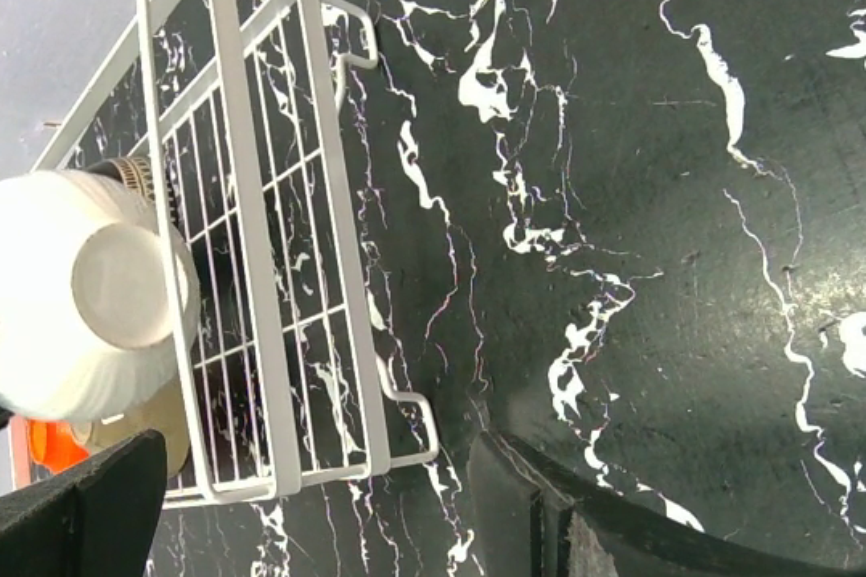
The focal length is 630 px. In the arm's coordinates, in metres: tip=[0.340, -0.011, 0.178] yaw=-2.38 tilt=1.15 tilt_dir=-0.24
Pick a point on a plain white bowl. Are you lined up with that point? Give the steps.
Plain white bowl: at (63, 306)
Going straight down, the gripper lands at: (630, 408)
Error right in the image ≈ -0.147 m
Error up in the image ≈ 0.041 m
Image right, in the arm's axes = (cos(yaw), sin(yaw)) = (cos(-2.38), sin(-2.38)) = (-0.724, -0.690)
Image up, in the arm's axes = (-sin(yaw), cos(yaw)) = (0.690, -0.724)
Move = error right × image right + error up × image up = -0.147 × (-0.724, -0.690) + 0.041 × (0.690, -0.724) = (0.135, 0.072) m
Target = tip + move = (0.340, -0.011) + (0.135, 0.072) = (0.475, 0.061) m
Length of the move = √(0.135² + 0.072²) = 0.153 m
Lined up (within 0.02 m)? 0.153 ≥ 0.02, so no
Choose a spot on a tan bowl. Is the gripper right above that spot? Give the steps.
Tan bowl: at (171, 417)
Going straight down, the gripper lands at: (630, 408)
Error right in the image ≈ -0.294 m
Error up in the image ≈ -0.019 m
Image right, in the arm's axes = (cos(yaw), sin(yaw)) = (cos(-2.38), sin(-2.38)) = (-0.724, -0.690)
Image up, in the arm's axes = (-sin(yaw), cos(yaw)) = (0.690, -0.724)
Move = error right × image right + error up × image up = -0.294 × (-0.724, -0.690) + (-0.019) × (0.690, -0.724) = (0.200, 0.217) m
Target = tip + move = (0.340, -0.011) + (0.200, 0.217) = (0.540, 0.206) m
Length of the move = √(0.200² + 0.217²) = 0.295 m
Lined up (within 0.02 m)? 0.295 ≥ 0.02, so no
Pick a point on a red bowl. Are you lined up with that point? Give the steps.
Red bowl: at (53, 446)
Going straight down, the gripper lands at: (630, 408)
Error right in the image ≈ -0.411 m
Error up in the image ≈ -0.048 m
Image right, in the arm's axes = (cos(yaw), sin(yaw)) = (cos(-2.38), sin(-2.38)) = (-0.724, -0.690)
Image up, in the arm's axes = (-sin(yaw), cos(yaw)) = (0.690, -0.724)
Move = error right × image right + error up × image up = -0.411 × (-0.724, -0.690) + (-0.048) × (0.690, -0.724) = (0.264, 0.318) m
Target = tip + move = (0.340, -0.011) + (0.264, 0.318) = (0.604, 0.307) m
Length of the move = √(0.264² + 0.318²) = 0.413 m
Lined up (within 0.02 m)? 0.413 ≥ 0.02, so no
